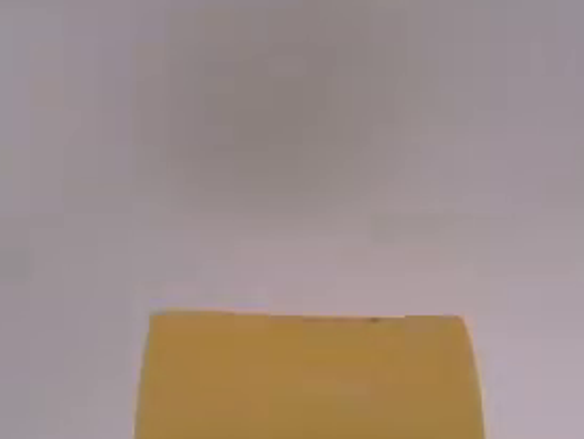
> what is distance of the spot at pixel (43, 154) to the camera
about 15.8cm
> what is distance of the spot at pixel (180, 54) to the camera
about 15.2cm
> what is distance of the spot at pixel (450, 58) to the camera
about 15.3cm
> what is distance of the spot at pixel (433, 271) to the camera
about 16.8cm
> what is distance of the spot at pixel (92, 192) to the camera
about 16.1cm
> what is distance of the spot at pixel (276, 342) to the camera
about 8.4cm
